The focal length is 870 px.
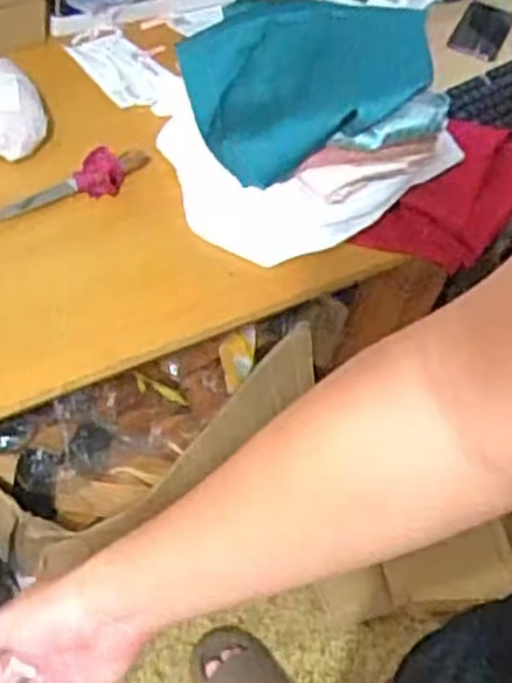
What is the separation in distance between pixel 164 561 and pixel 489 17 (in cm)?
121.0

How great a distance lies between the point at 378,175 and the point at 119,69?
397mm

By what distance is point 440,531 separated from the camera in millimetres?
440

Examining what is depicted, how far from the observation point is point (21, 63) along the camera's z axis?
1059 mm

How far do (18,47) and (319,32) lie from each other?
403 millimetres

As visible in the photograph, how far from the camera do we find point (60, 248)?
912 mm

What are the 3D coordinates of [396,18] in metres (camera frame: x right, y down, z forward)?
(0.170, -0.395, 1.067)

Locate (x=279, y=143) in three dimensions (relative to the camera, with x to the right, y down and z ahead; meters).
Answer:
(0.024, -0.213, 0.927)

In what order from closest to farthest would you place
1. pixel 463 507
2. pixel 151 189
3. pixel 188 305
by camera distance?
pixel 463 507 < pixel 188 305 < pixel 151 189

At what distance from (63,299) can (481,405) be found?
1.886 ft

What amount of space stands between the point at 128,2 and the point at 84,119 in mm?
274

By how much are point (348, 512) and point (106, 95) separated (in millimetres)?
792

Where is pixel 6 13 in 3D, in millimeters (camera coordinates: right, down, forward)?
(-314, -413, 1054)

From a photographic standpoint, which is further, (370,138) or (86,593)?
(370,138)

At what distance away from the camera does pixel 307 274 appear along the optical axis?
3.069 feet

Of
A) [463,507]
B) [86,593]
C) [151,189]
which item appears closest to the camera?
[463,507]

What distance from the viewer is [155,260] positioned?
3.047 ft

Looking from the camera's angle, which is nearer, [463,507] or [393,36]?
[463,507]

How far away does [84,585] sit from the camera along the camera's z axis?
1.805ft

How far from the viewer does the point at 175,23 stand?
4.046 ft

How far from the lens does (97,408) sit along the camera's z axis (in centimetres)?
114.4

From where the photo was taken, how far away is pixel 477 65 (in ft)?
4.355

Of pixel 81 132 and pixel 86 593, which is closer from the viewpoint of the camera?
pixel 86 593
